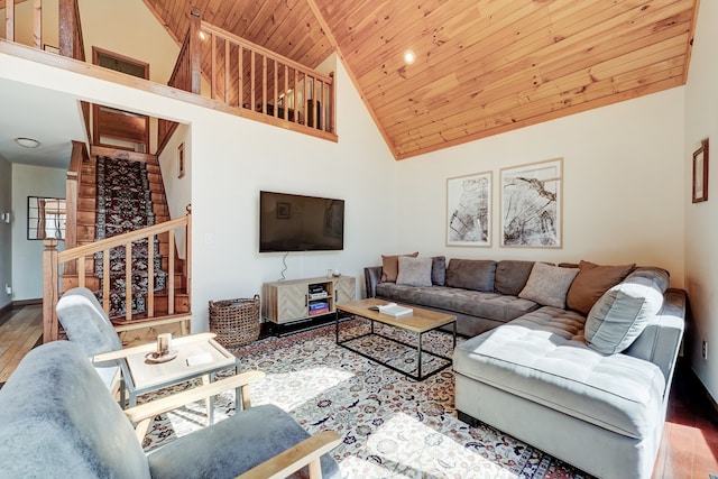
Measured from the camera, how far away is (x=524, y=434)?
1.66 meters

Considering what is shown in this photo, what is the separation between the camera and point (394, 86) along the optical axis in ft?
14.2

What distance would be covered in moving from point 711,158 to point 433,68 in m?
2.73

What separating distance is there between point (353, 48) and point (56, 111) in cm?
338

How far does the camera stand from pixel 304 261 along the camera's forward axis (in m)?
4.23

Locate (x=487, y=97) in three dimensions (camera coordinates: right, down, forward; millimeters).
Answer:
(1556, -1726, 3754)

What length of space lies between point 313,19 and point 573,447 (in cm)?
506

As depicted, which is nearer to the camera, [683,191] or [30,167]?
[683,191]

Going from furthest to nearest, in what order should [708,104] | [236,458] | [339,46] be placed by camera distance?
[339,46] > [708,104] > [236,458]

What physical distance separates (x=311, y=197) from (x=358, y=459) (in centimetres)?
306

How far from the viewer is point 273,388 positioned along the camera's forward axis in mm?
2324

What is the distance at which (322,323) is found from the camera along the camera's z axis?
3.99 metres

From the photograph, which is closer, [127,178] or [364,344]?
[364,344]

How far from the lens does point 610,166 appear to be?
3252 mm

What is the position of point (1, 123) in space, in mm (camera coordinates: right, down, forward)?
(-3547, -1147, 3076)

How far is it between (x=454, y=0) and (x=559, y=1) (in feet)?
3.09

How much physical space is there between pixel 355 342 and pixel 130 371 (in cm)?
207

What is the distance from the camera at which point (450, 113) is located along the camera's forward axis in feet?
13.8

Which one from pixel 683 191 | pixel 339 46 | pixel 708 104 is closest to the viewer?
pixel 708 104

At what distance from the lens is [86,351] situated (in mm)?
1767

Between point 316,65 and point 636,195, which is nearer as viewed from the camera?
point 636,195

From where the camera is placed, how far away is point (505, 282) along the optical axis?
3.70 m

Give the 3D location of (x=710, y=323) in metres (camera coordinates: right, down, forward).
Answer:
(2.35, 0.56, 2.07)
